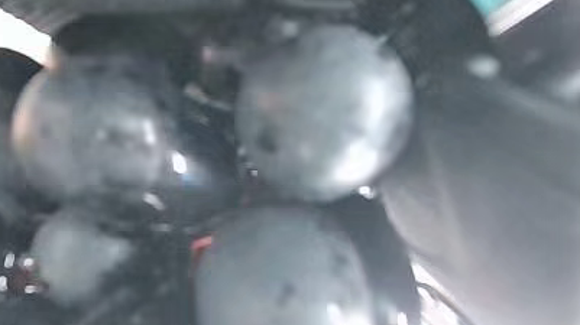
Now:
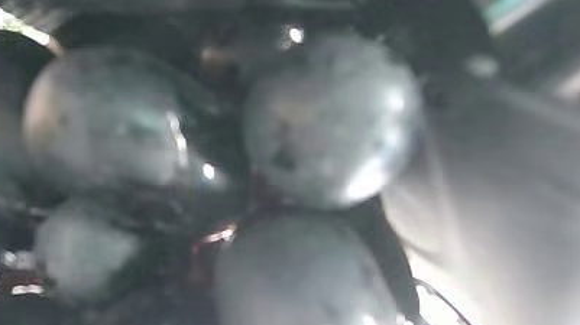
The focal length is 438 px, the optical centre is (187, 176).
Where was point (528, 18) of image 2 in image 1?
moved
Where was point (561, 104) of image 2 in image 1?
moved
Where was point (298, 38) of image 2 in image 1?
moved
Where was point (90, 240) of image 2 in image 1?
moved
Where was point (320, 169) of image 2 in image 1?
moved
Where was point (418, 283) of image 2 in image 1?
on the gripper
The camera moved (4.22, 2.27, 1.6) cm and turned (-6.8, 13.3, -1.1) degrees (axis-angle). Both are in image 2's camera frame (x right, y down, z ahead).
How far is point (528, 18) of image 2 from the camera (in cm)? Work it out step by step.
Same point in image 1: it moved, so can't triangulate
Depth ≈ 6.2 cm
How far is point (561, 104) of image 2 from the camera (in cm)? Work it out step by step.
Same point in image 1: it moved, so can't triangulate
Depth ≈ 6.1 cm
